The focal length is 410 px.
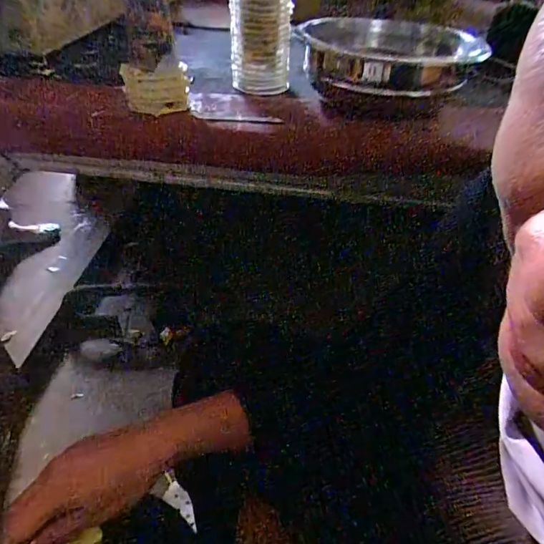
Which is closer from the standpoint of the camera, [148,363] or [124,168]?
[124,168]

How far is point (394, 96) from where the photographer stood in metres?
0.457

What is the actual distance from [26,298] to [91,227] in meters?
0.335

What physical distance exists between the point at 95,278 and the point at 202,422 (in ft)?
1.559

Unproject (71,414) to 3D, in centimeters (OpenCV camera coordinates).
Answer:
(-46.0, 32.9, 95.0)

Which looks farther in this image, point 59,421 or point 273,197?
point 59,421

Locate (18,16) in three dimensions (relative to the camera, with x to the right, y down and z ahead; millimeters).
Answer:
(-368, -371, 601)

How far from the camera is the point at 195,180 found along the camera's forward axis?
53.0 cm

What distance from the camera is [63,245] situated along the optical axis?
53.12 inches

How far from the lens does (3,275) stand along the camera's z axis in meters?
1.255

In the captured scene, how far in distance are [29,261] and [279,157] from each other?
1.110 meters

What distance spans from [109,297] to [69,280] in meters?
0.267

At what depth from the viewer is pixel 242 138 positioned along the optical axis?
47.4cm

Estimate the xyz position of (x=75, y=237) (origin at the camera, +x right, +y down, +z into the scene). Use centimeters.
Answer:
(-65.9, -11.6, 138.4)

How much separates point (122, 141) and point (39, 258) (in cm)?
97.3

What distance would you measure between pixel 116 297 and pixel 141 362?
187 mm

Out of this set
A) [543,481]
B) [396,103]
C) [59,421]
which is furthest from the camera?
[59,421]

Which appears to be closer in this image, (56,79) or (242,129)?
(242,129)

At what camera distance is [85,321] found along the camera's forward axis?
42.07 inches

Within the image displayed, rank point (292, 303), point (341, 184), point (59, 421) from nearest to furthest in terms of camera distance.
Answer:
point (341, 184) < point (292, 303) < point (59, 421)

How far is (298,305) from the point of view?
0.628 meters

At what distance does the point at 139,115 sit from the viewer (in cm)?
47.7

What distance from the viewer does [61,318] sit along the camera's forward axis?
104.6cm
